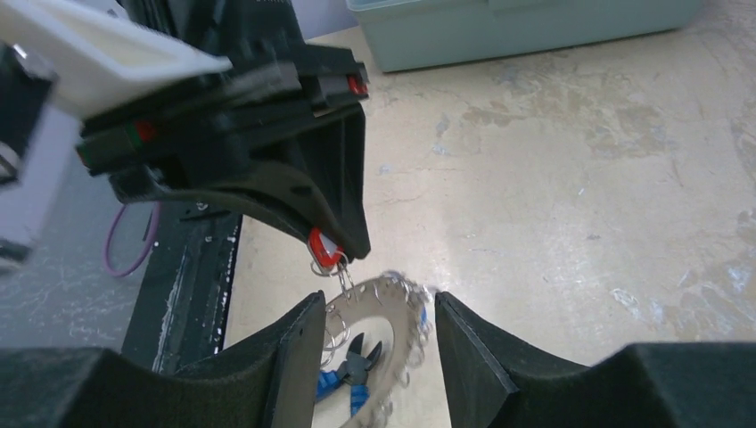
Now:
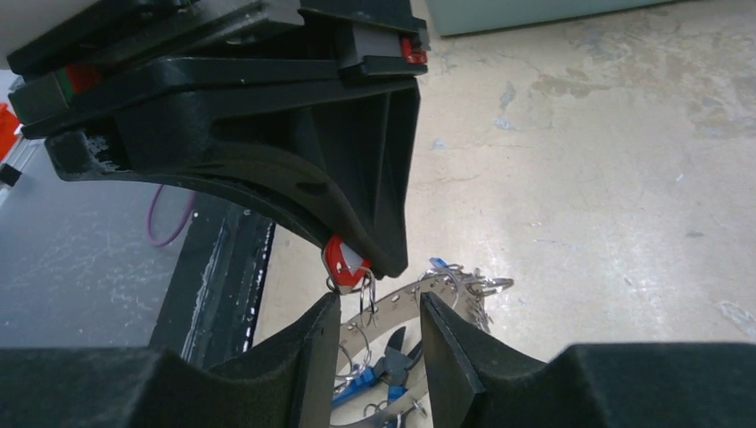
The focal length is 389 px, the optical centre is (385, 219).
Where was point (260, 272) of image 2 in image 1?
[225, 294]
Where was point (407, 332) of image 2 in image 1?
[366, 337]
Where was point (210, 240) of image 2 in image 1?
[173, 267]
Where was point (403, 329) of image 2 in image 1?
[361, 335]
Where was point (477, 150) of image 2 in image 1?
[418, 174]
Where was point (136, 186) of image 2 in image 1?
[91, 218]
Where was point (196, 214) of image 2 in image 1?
[156, 243]
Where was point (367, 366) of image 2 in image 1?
[331, 370]
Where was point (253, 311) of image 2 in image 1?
[220, 331]
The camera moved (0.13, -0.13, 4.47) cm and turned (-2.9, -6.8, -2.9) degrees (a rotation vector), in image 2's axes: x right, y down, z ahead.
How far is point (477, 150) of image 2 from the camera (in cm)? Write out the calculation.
In image 1: (418, 174)
Lens distortion: small
Without the rotation = (418, 174) rotated by (2.9, 6.8, 2.9) degrees = (468, 156)
Disparity in x = 468 - 477 = -9 px, too small to triangulate
Depth by eye ~ 39.2 cm
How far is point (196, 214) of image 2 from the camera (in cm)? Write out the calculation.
In image 1: (156, 243)
Lens distortion: small
Without the rotation = (156, 243) rotated by (2.9, 6.8, 2.9) degrees = (214, 213)
Disparity in x = 214 - 196 = 18 px
Pixels from centre = 214 - 385 = -171 px
Depth = (focal length * move right - pixels from centre * move ahead) / disparity = (389 * 0.13 - (-171) * 4.47) / 18 = (50.57 - (-764.37)) / 18 = 814.94 / 18 = 45.3 cm
